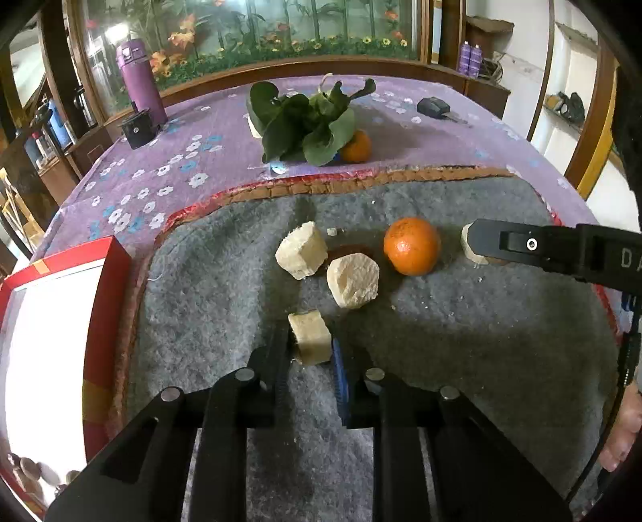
Operator: camera to the black cube at (137, 129) distance pls
(Unit: inches) Leave out the unit.
Robot: 12.5
Operator: is the red box at (108, 289) more distant from the lens than the small orange at (357, 145)
True or false?
Robot: false
Operator: Is the small pale cube at (308, 335) located more distant from the camera compared to the key fob at (432, 107)? True or false?
Robot: false
